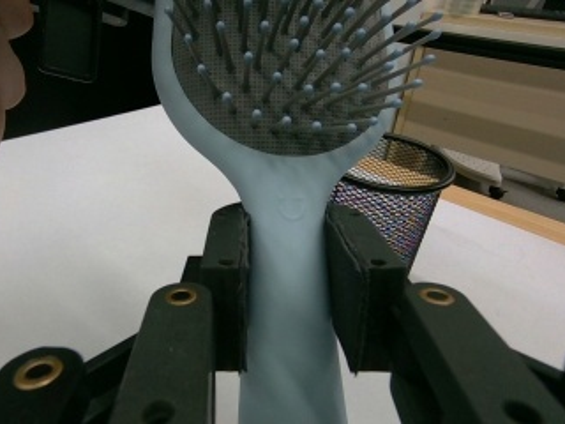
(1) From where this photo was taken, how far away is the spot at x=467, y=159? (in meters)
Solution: Maybe 1.884 meters.
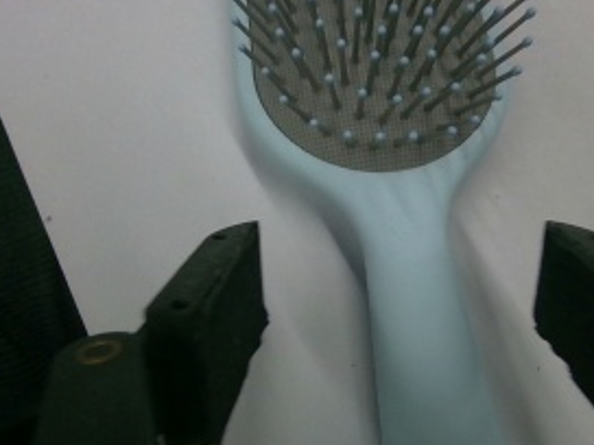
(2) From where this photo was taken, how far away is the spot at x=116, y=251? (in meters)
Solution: Maybe 0.134 meters.
